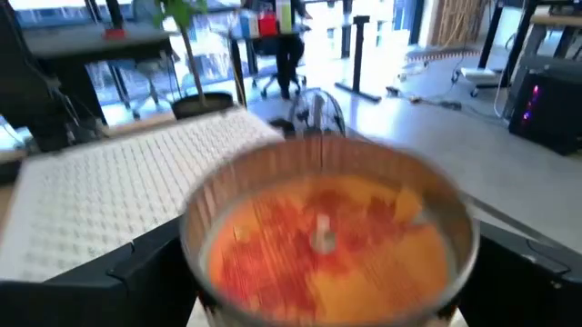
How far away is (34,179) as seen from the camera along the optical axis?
0.838 ft

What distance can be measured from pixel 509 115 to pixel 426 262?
121.18 inches

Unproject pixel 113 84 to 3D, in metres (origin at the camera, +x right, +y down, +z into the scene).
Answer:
(-1.960, -0.854, 3.113)

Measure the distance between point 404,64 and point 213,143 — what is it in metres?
4.28

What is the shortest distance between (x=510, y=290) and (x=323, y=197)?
62 mm

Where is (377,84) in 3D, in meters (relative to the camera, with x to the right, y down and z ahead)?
(0.954, -0.946, 3.476)

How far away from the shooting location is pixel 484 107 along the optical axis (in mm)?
2830

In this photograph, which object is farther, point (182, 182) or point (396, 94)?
point (396, 94)

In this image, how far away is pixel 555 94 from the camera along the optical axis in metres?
2.10

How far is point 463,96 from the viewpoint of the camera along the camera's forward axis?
3075 millimetres

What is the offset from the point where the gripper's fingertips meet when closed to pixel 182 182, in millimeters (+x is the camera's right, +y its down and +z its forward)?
(-104, -4, 132)

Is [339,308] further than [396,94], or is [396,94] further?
[396,94]

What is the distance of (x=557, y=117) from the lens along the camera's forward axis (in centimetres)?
213.1

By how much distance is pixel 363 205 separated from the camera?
108mm

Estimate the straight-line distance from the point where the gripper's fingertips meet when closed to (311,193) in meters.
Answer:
0.01

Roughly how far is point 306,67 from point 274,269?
13.336 ft

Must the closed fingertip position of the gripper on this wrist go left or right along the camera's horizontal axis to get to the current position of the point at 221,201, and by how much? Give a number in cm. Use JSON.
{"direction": "left", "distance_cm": 3.7}

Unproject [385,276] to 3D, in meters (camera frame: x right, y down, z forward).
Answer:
(0.026, 0.034, 0.088)

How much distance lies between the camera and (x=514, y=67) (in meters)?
2.81

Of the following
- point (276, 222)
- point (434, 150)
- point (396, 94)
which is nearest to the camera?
point (276, 222)

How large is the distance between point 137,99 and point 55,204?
129.93 inches

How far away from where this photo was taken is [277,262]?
9.2cm

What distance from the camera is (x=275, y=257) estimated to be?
9.4 centimetres

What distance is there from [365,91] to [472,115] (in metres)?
1.11

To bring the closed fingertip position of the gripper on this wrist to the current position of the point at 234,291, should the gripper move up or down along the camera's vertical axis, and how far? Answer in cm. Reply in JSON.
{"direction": "down", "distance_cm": 1.8}

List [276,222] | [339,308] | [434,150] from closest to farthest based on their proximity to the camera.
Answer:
[339,308] < [276,222] < [434,150]

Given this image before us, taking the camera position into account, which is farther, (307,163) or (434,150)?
(434,150)
